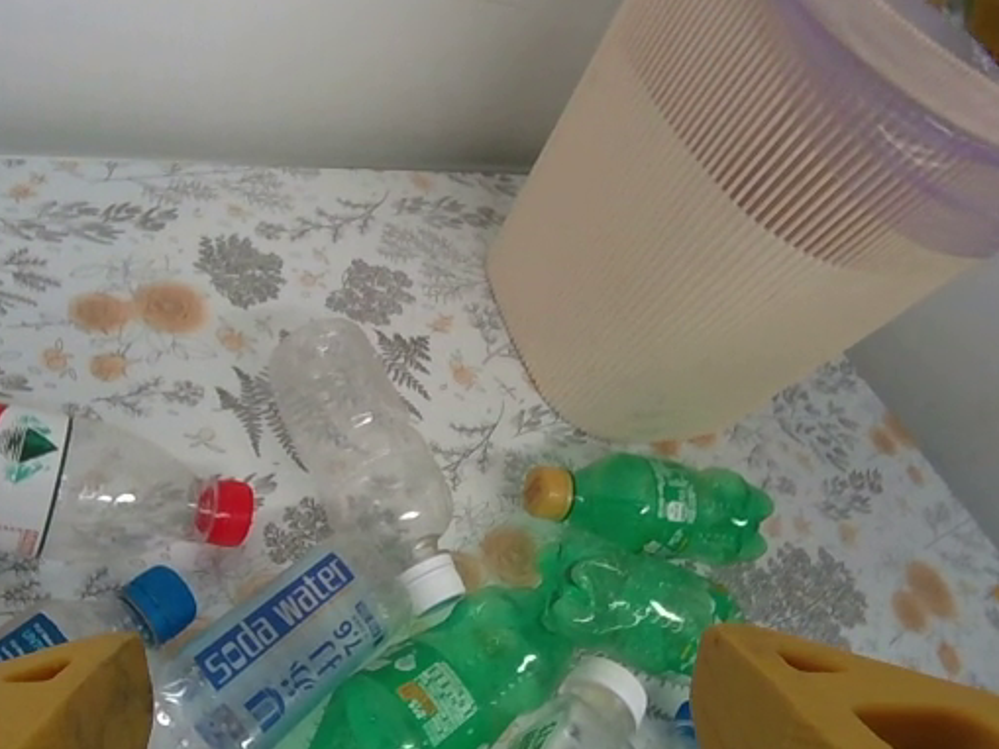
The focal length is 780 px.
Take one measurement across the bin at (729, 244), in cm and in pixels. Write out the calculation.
Actual size: about 29.9 cm
Edges: (497, 299), (946, 12)
Size in the image = sqrt((946 - 497)^2 + (299 - 12)^2) = 533 px
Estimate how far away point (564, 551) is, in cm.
41.0
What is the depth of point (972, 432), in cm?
77.5
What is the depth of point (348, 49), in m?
0.58
